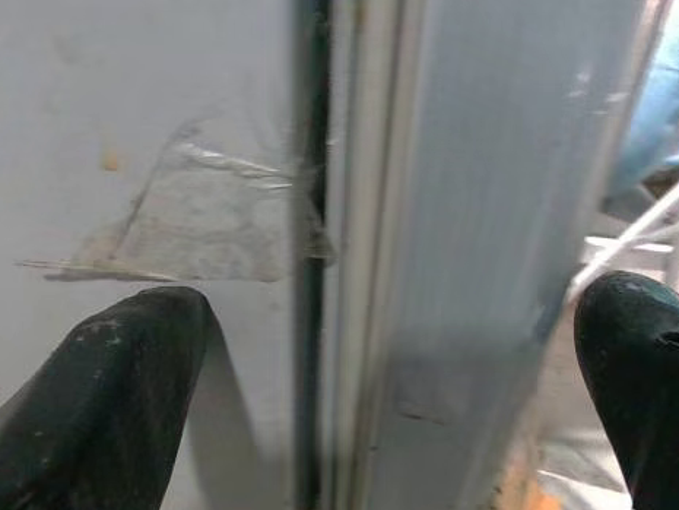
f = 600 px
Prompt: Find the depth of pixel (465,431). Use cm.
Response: approximately 11 centimetres

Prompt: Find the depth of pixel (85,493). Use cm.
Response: approximately 6 centimetres

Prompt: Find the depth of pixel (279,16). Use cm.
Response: approximately 8 centimetres

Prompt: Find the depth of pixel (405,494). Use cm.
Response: approximately 12 centimetres

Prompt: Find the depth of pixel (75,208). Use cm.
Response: approximately 10 centimetres

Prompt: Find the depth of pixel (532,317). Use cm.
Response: approximately 9 centimetres

